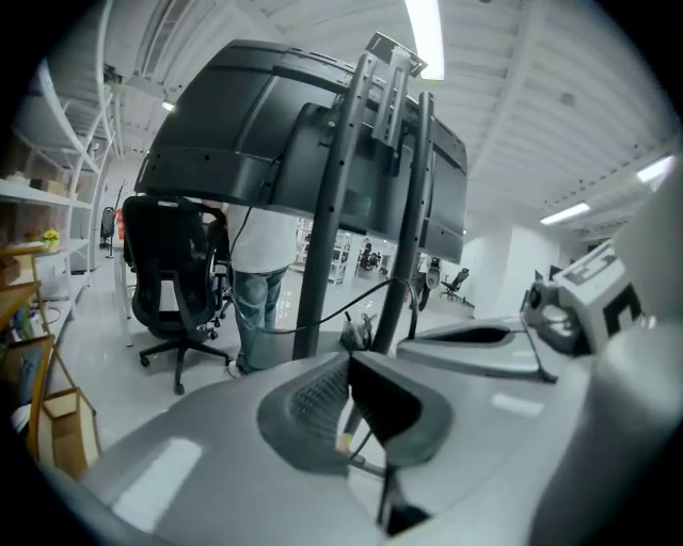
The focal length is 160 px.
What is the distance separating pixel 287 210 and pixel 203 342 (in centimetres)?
135.4

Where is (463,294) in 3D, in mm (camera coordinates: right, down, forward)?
(3379, 652, 4031)

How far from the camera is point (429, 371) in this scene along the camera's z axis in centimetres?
6.6

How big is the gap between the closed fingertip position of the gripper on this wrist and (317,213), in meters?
0.24

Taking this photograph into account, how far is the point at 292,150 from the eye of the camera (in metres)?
0.30

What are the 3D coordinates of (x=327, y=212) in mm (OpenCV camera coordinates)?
(-33, -105, 273)

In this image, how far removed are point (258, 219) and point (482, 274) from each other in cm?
460.7

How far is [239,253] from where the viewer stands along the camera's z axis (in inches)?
26.10

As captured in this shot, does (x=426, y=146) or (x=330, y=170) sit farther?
(x=426, y=146)

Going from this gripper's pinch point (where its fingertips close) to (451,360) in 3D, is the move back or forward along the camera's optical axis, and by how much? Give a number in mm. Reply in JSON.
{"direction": "back", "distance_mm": 26}

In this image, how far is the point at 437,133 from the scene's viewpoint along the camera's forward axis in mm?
392

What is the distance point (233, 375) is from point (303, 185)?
1.17 m

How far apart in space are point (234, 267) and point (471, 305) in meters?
4.88

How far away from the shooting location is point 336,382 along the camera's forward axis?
0.284 feet

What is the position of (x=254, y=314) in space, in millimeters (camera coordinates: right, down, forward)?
(-476, 218, 763)

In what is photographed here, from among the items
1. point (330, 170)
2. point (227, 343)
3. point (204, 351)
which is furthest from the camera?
point (227, 343)

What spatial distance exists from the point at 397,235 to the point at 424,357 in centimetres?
38.2

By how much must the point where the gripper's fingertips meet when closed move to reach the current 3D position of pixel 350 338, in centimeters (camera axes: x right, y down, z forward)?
(0.8, 17.4, 41.9)

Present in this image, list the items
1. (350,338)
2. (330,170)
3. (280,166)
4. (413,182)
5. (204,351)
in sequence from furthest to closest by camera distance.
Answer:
1. (204,351)
2. (350,338)
3. (413,182)
4. (280,166)
5. (330,170)

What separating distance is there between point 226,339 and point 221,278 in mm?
577

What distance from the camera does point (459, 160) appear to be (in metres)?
0.45

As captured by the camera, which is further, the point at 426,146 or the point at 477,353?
the point at 426,146

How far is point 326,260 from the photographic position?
28.4 centimetres

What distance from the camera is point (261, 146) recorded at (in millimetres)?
301

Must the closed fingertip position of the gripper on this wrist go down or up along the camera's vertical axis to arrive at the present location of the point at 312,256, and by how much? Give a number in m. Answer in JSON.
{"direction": "up", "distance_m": 0.081}

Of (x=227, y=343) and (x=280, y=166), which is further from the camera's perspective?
(x=227, y=343)

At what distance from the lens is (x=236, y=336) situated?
1.20 m
